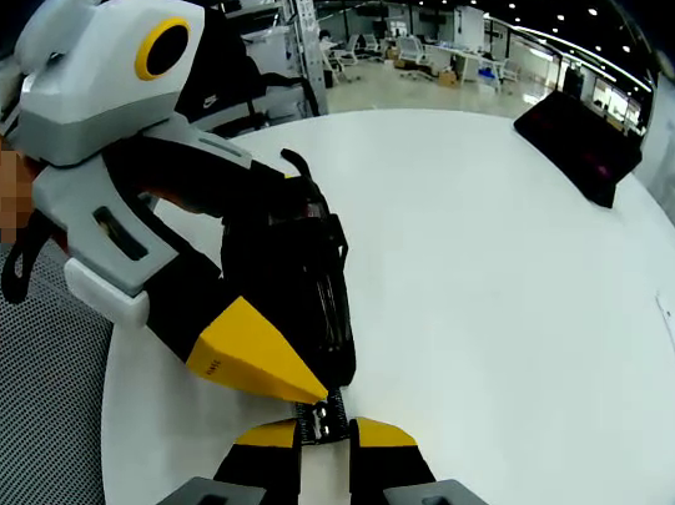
Query: Determine whether pixel (412,124) or the black tape measure at (298,272) is closer to the camera.
Result: black tape measure at (298,272)
Query: Which one's further back, pixel (499,433) or pixel (396,134)?
Result: pixel (396,134)
Query: camera to pixel (211,328) distance pls
Report lengths in m.
Result: 0.07
Query: quick q: pixel (126,392) farther from cam than pixel (217,226)?
Result: no
Query: Depth of pixel (172,195) from the viewer? Report lengths in m.
Result: 0.13
